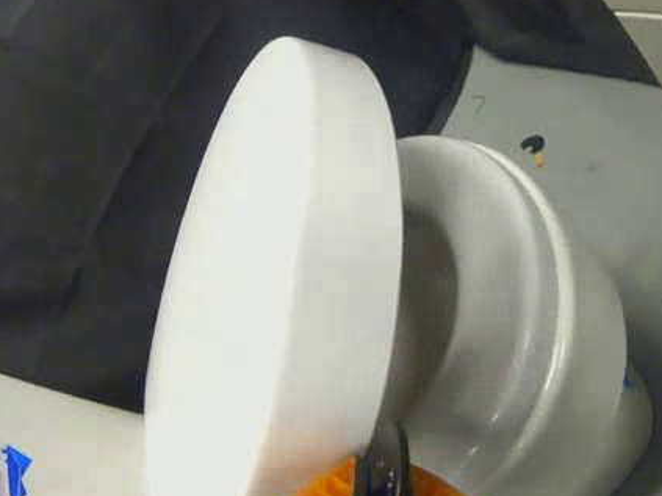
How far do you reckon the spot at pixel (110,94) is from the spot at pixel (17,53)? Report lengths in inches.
9.5 inches.
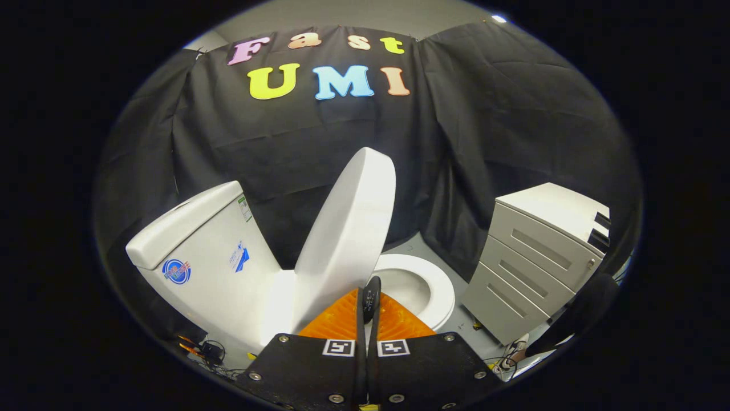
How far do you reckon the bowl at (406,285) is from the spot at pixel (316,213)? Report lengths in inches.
30.6 inches.
